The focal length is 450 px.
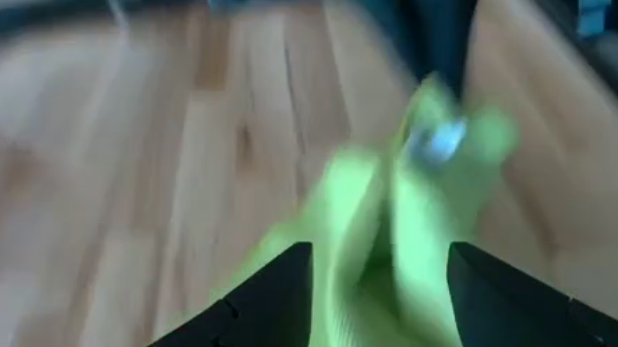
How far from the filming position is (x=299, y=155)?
32.7cm

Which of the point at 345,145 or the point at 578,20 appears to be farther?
the point at 578,20

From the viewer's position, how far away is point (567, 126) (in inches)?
11.39

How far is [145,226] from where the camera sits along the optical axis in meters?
0.313

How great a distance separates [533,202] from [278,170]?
16.8 cm

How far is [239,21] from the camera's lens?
1.588ft

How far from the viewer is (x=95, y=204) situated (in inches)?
13.35

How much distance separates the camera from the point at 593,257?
22.5 cm

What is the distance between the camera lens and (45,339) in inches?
10.57

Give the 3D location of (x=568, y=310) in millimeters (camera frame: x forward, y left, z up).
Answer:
(67, -41, -22)

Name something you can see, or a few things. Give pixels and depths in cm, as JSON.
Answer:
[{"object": "green cloth", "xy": [377, 259], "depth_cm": 21.6}]

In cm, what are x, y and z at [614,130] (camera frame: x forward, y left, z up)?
(27.8, -19.9, 2.8)

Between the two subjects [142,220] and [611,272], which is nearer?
[611,272]

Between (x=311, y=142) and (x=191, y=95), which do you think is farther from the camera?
(x=191, y=95)

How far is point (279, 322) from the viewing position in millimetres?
70

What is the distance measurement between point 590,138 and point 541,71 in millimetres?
77

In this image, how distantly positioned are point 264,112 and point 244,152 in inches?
1.79

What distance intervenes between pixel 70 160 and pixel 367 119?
24.2cm
